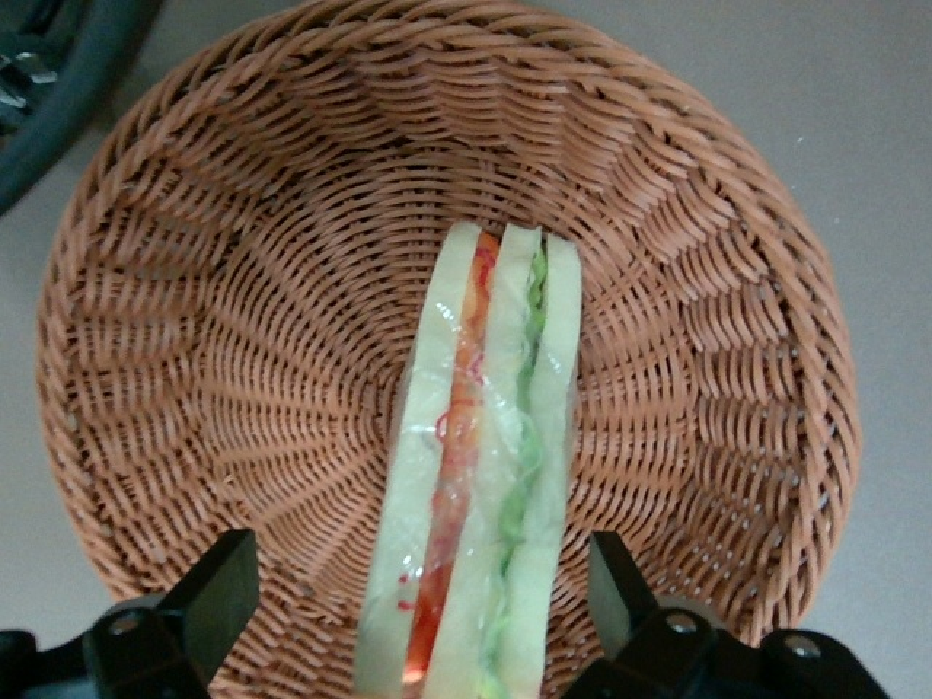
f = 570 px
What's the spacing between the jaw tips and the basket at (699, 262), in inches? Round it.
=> I estimate 5 inches.
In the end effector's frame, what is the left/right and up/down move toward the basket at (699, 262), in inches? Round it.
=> Go 4 inches right and 3 inches up.
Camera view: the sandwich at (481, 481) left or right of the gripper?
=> The sandwich at (481, 481)? right.
